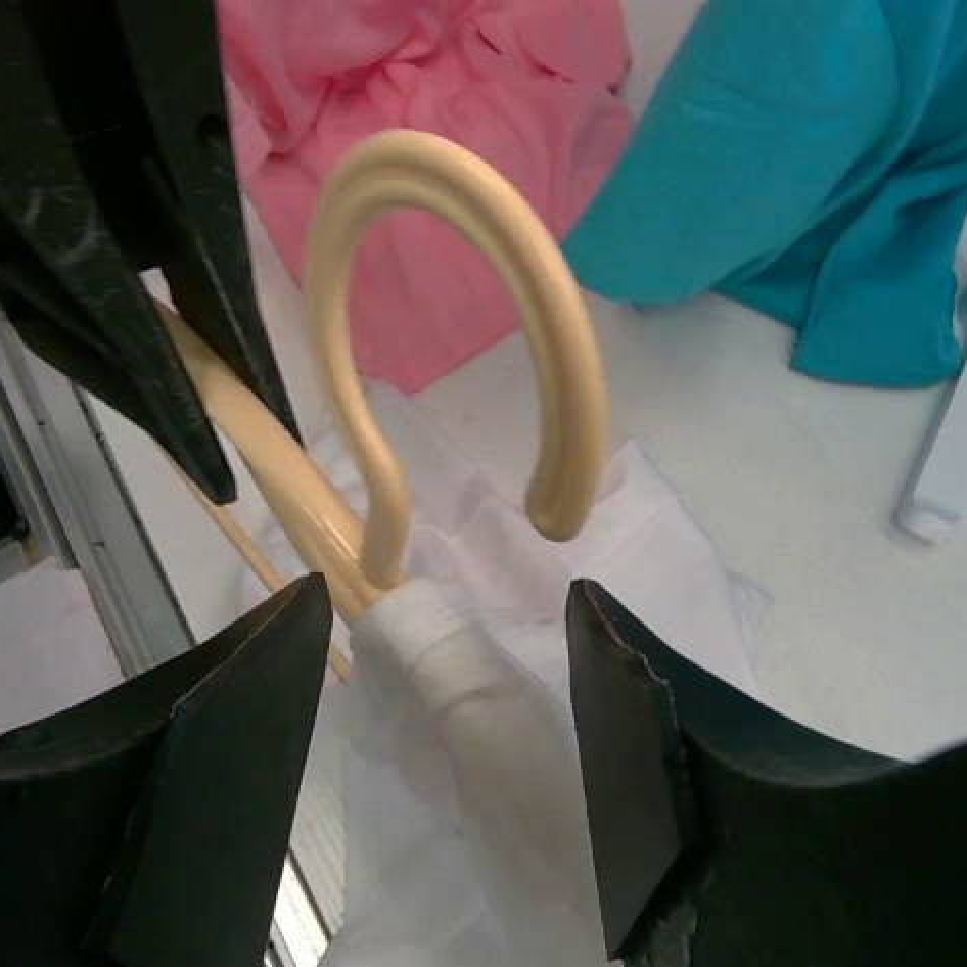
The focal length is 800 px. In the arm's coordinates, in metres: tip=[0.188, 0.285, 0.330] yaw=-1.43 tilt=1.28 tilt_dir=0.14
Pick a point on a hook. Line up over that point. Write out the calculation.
Hook: at (561, 352)
Spot straight below the gripper: (448, 600)
Error right in the picture ≈ 0.016 m
Error up in the picture ≈ 0.010 m
Picture right, in the arm's axes = (cos(yaw), sin(yaw)) = (cos(-1.43), sin(-1.43)) = (0.140, -0.990)
Picture up, in the arm's axes = (-sin(yaw), cos(yaw)) = (0.990, 0.140)
Move = error right · picture right + error up · picture up = 0.016 · (0.140, -0.990) + 0.010 · (0.990, 0.140) = (0.012, -0.014) m
Goal = tip + move = (0.188, 0.285) + (0.012, -0.014) = (0.200, 0.271) m
Length of the move = √(0.012² + (-0.014)²) = 0.018 m
Lined up before moving (within 0.02 m)? 0.018 < 0.02, so yes
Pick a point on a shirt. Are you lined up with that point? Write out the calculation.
Shirt: at (655, 532)
Spot straight below the gripper: (448, 600)
Error right in the picture ≈ 0.102 m
Error up in the picture ≈ 0.111 m
Picture right, in the arm's axes = (cos(yaw), sin(yaw)) = (cos(-1.43), sin(-1.43)) = (0.140, -0.990)
Picture up, in the arm's axes = (-sin(yaw), cos(yaw)) = (0.990, 0.140)
Move = error right · picture right + error up · picture up = 0.102 · (0.140, -0.990) + 0.111 · (0.990, 0.140) = (0.124, -0.085) m
Goal = tip + move = (0.188, 0.285) + (0.124, -0.085) = (0.312, 0.200) m
Length of the move = √(0.124² + (-0.085)²) = 0.150 m
Lined up (within 0.02 m)? 0.150 ≥ 0.02, so no
